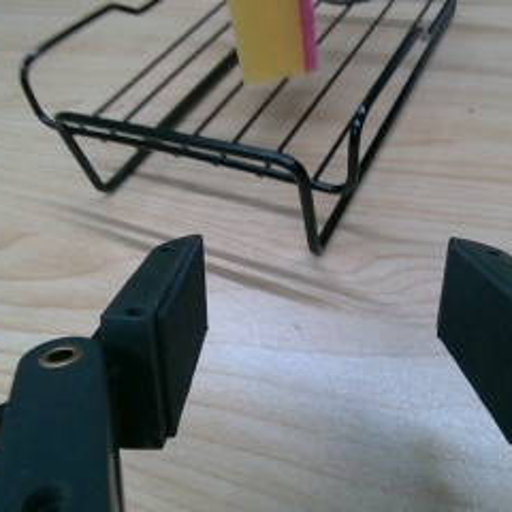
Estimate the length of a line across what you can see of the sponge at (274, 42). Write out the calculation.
Real span ≈ 3.1 cm
Opposite edges: (235, 42), (316, 42)
Apparent span = 316 - 235 = 81 px
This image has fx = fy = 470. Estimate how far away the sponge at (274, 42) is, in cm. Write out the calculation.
Distance = focal length × real span / apparent span = 470 × 3.1 / 81 = 18.0 cm
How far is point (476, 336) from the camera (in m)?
0.09
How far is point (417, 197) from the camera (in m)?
0.18
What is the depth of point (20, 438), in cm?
5.2
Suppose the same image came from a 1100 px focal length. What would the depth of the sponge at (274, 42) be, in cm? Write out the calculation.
Distance = focal length × real span / apparent span = 1100 × 3.1 / 81 = 42.1 cm
